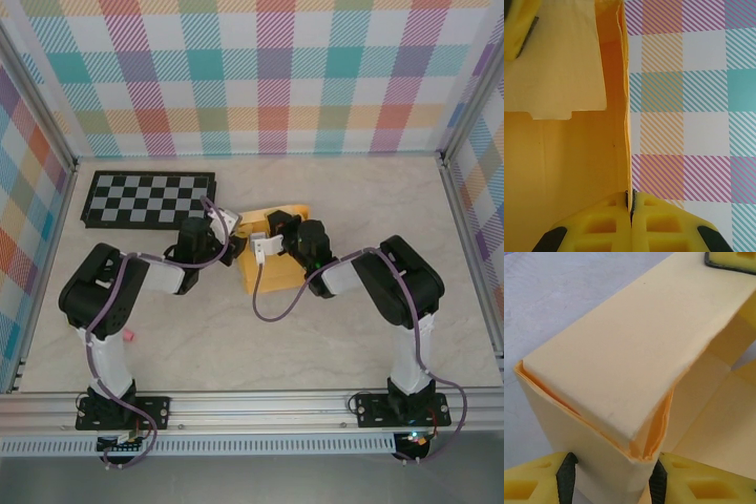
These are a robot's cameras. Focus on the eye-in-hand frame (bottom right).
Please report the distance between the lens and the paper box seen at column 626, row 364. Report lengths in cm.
6.2 cm
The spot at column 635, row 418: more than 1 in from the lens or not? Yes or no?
yes
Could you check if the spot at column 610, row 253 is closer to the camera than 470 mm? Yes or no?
yes
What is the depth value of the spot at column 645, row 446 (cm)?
6.2 cm
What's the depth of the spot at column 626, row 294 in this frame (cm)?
8.0 cm
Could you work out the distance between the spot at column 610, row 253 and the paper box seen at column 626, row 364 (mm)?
318 mm
